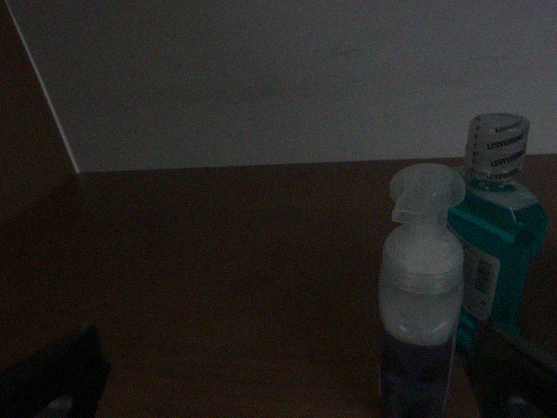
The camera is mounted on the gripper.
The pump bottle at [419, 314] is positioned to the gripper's right.
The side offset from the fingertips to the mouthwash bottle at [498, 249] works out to thirteen centimetres right.
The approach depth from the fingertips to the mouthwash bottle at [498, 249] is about twelve centimetres.
